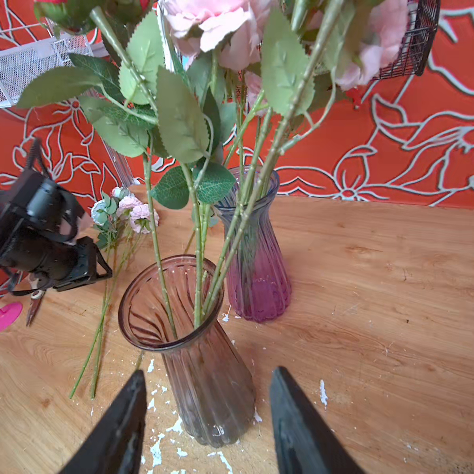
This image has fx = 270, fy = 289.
Input: Based on this wrist cam shot, is the purple vase left of where the TCP is now?
Output: No.
Input: how far is the purple vase in front of gripper along the direction its pointing
Report lengths in centimeters. No need to be exact. Leave out the unit.
Output: 26
